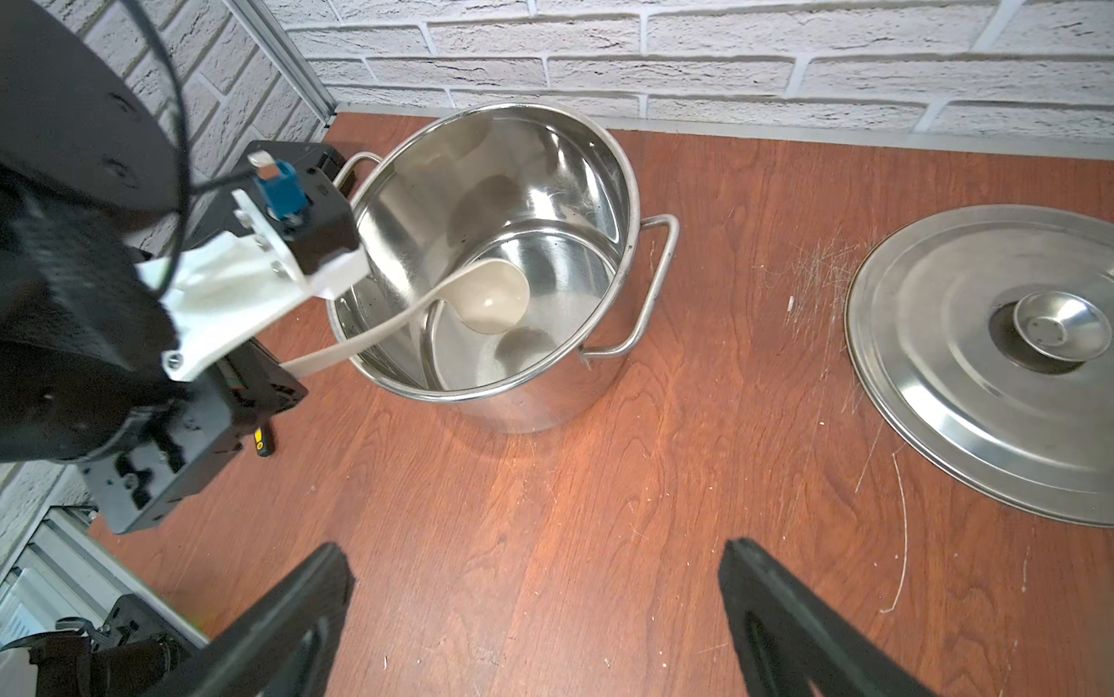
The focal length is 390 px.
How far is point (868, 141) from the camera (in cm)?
44.8
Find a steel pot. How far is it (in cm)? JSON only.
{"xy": [508, 182], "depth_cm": 43.2}
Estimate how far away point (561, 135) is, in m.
0.364
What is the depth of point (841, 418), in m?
0.351
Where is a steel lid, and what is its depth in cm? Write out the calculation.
Pixel: (972, 381)
Endpoints: (979, 206), (979, 489)
Apparent size = 489 - 206 = 283 px
Actual size ~ 25.2 cm
Distance from the camera = focal length * actual size / apparent size = 390 * 25.2 / 283 = 34.7 cm
